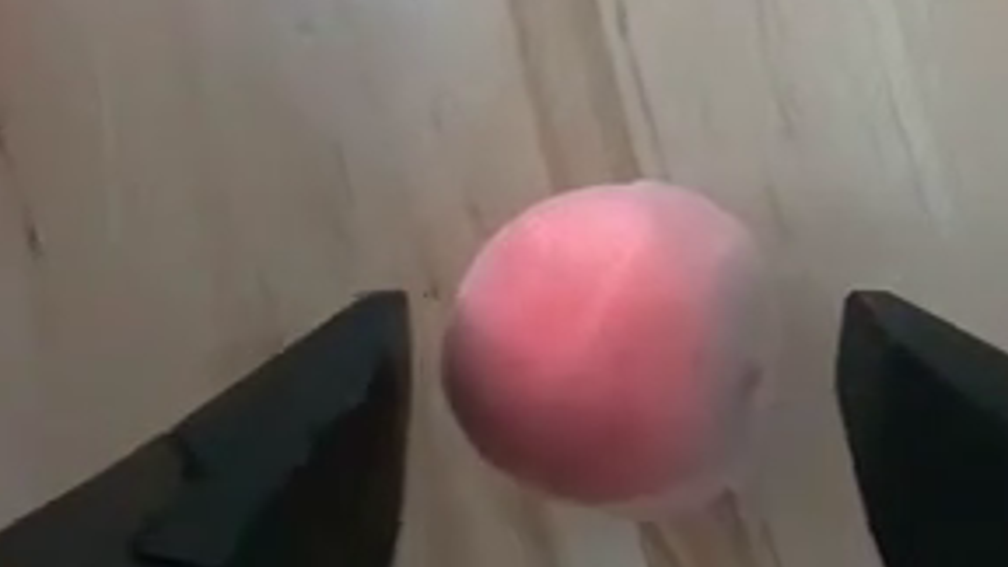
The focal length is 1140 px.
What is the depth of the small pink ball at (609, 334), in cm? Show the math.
Actual size ≈ 2.9 cm
Edges: (566, 497), (650, 183)
Size in the image = √((650 - 566)² + (497 - 183)²) = 325 px
Depth = focal length · actual size / size in the image = 1140 · 2.9 / 325 = 10.2 cm
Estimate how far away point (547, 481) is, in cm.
10.0
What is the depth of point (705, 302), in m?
0.098
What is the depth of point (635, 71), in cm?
12.7
